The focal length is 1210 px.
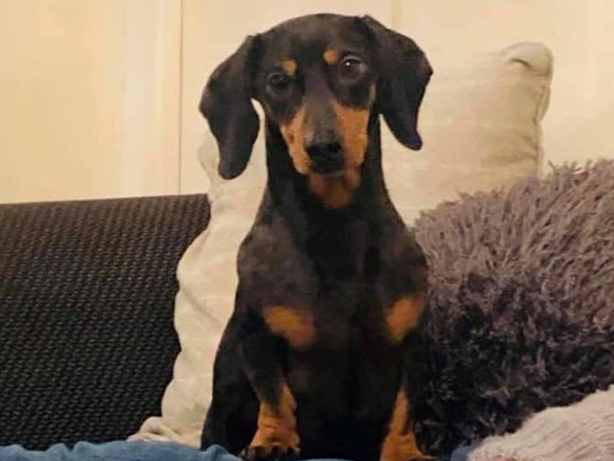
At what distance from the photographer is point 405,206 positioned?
118cm

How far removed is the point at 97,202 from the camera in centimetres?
141

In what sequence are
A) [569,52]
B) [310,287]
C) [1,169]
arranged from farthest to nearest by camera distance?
[1,169], [569,52], [310,287]

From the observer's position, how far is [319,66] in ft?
2.98

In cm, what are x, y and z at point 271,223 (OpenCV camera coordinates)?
(-3, -1, 95)

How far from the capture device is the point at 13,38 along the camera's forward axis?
180cm

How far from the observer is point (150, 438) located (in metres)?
1.20

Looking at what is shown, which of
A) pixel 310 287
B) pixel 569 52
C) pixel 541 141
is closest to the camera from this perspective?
pixel 310 287

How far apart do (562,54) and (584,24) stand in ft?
0.15

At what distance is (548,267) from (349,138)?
199mm

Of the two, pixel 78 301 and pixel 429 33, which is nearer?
pixel 78 301

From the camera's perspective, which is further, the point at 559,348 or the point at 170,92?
the point at 170,92

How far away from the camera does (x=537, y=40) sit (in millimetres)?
1527

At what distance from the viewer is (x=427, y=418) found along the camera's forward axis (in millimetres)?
990

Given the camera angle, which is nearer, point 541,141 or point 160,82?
point 541,141

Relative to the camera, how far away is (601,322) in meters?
0.93

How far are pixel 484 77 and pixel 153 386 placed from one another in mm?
477

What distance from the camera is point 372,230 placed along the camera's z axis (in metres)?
0.94

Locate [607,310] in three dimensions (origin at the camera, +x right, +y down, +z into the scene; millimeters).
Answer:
(232, 62, 937)

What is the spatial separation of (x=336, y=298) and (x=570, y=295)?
19cm

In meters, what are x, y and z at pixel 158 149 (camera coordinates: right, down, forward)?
(-0.21, -0.12, 1.75)

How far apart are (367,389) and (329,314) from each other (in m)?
0.07

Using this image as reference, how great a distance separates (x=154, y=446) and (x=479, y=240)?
318mm
